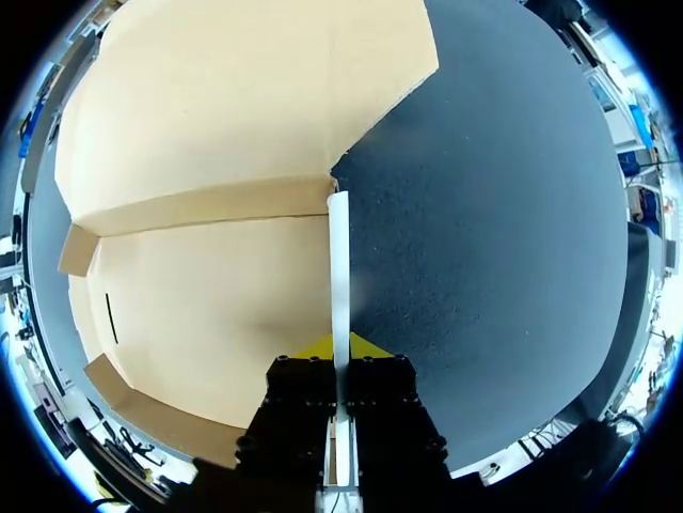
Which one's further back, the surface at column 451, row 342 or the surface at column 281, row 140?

The surface at column 451, row 342.

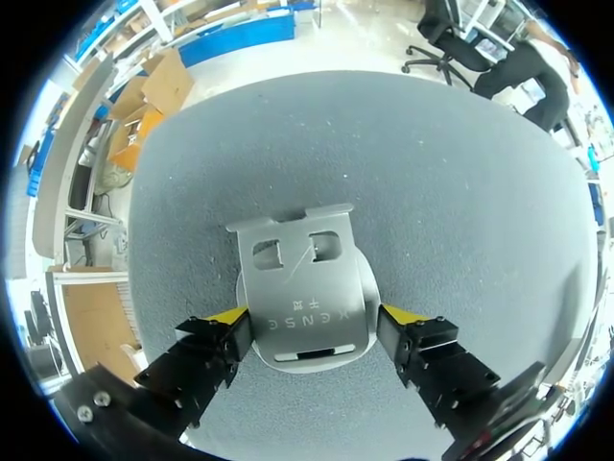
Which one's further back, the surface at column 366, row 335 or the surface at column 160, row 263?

The surface at column 160, row 263.

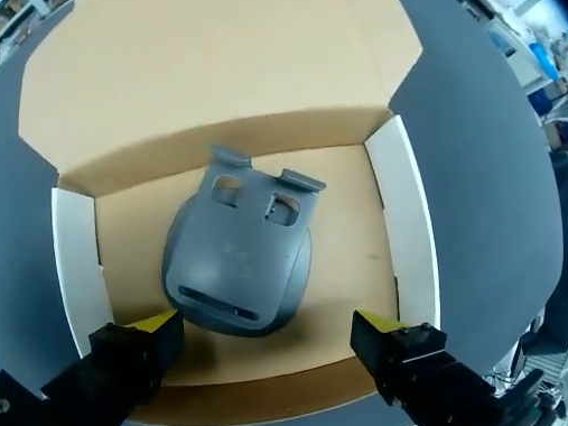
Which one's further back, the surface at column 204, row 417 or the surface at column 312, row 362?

The surface at column 312, row 362.

